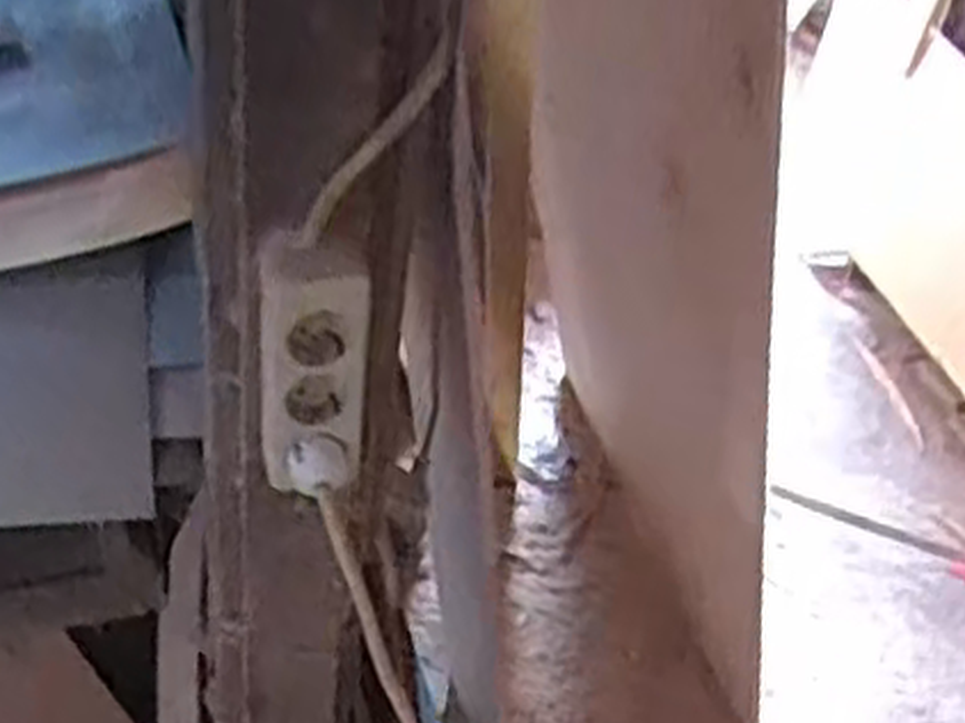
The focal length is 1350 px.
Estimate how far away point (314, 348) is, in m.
0.805
